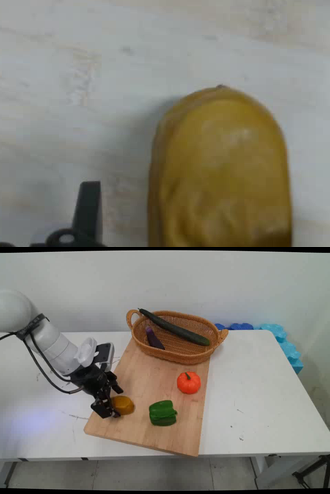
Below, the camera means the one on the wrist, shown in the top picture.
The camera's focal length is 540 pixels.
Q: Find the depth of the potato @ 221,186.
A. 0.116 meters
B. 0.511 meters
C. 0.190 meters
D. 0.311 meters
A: C
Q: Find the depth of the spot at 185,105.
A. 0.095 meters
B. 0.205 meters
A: B
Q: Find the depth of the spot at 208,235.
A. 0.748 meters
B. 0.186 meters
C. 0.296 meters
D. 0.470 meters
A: B
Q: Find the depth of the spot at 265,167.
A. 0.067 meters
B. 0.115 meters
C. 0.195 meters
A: C
